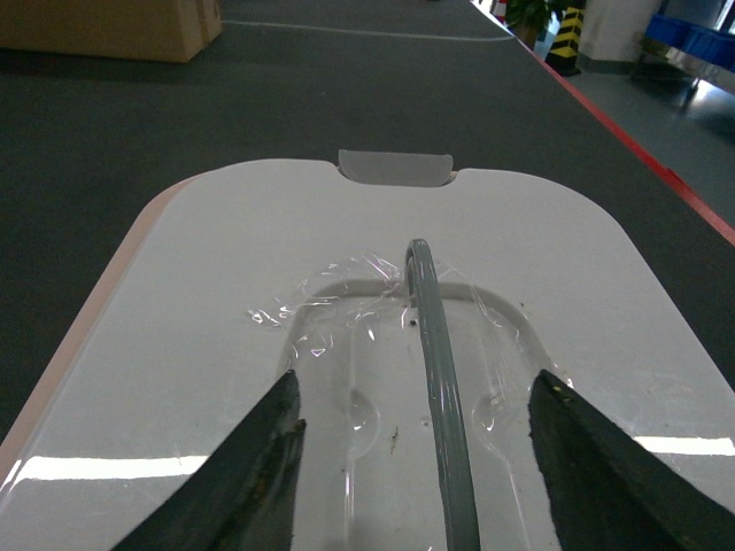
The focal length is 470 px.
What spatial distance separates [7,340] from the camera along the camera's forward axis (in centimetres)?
35.9

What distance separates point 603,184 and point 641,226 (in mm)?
110

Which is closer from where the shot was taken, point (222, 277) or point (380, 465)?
point (380, 465)

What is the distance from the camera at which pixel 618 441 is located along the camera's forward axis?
0.249 ft

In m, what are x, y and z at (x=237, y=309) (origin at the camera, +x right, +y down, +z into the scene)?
(-0.052, 0.009, 0.173)

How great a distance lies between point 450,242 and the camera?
216 mm

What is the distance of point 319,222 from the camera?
218mm

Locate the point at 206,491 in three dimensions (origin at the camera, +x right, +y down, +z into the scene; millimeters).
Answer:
(-25, 30, 67)

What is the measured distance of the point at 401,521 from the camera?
0.397 ft

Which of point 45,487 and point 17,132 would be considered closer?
point 45,487

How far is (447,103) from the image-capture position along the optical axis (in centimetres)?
84.6

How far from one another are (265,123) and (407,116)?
0.237m

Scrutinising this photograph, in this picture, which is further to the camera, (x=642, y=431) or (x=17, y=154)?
(x=17, y=154)

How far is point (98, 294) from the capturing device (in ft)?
0.648

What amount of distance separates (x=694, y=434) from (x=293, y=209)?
0.184 m

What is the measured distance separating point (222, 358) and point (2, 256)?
0.413m

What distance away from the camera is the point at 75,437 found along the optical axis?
0.429 feet
